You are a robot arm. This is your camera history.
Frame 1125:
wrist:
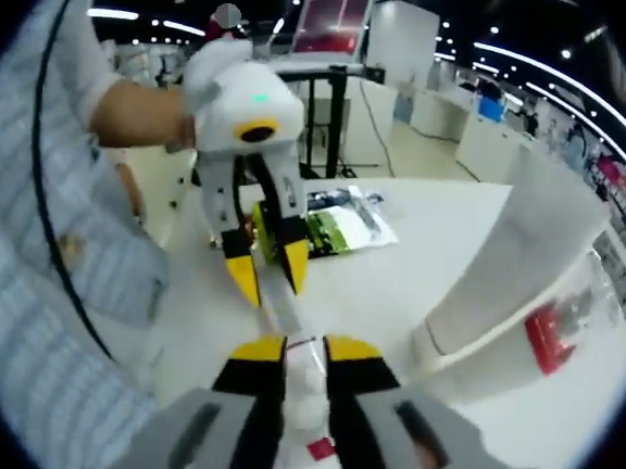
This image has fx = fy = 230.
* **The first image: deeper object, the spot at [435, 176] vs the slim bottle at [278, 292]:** the spot at [435, 176]
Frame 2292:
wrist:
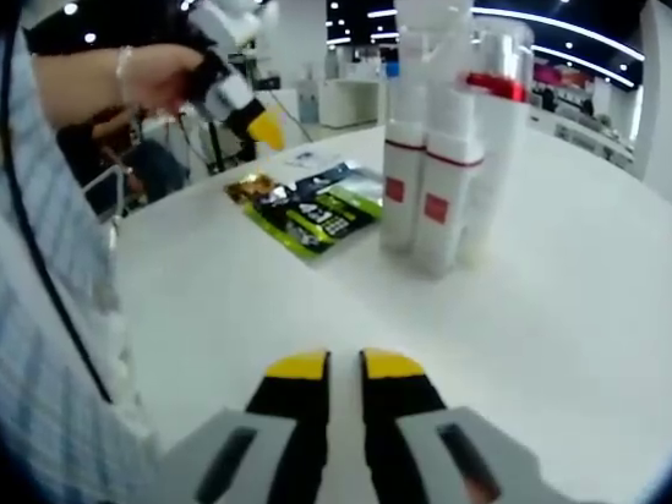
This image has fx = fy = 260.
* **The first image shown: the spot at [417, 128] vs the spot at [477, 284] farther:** the spot at [417, 128]
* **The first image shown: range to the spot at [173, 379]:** 14 cm
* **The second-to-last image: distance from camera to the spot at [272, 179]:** 18 cm
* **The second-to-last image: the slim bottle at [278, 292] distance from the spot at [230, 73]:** 19 cm
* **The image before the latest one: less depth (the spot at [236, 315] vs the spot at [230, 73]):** the spot at [230, 73]
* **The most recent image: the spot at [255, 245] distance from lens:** 21 cm
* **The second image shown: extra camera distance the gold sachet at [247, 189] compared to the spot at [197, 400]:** 18 cm
